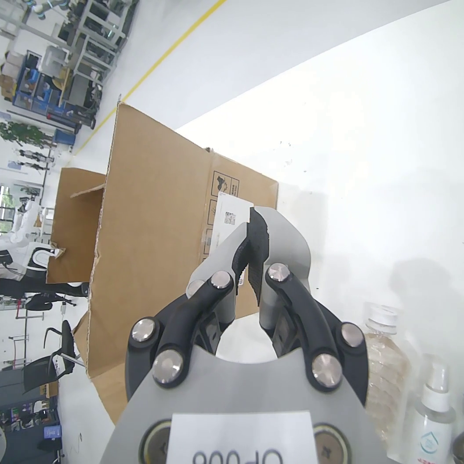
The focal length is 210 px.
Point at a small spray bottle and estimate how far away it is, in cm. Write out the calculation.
Pixel: (435, 413)
Edge pixels: (415, 409), (455, 416)
Apparent size = √((455 - 415)² + (416 - 409)²) = 41 px
True size ≈ 3.8 cm
Distance from the camera = focal length · true size / apparent size = 210 · 3.8 / 41 = 19.5 cm
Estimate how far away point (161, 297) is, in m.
0.213
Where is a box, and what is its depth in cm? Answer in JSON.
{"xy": [154, 211], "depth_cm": 20.2}
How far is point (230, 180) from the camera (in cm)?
29.1
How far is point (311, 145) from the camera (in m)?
0.353
